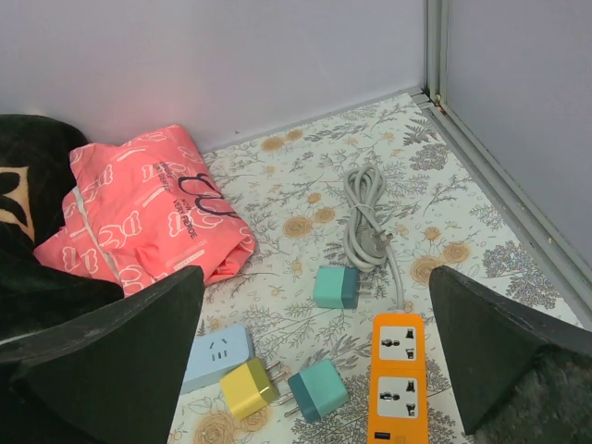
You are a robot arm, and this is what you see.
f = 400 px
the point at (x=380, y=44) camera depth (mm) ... 659
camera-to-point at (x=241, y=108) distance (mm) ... 694
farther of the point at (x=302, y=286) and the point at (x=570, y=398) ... point at (x=302, y=286)
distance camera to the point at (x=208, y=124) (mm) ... 703
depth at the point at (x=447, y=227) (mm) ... 480
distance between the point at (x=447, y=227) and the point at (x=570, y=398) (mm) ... 439
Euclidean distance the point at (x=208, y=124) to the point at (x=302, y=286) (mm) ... 372
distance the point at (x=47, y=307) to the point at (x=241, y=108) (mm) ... 420
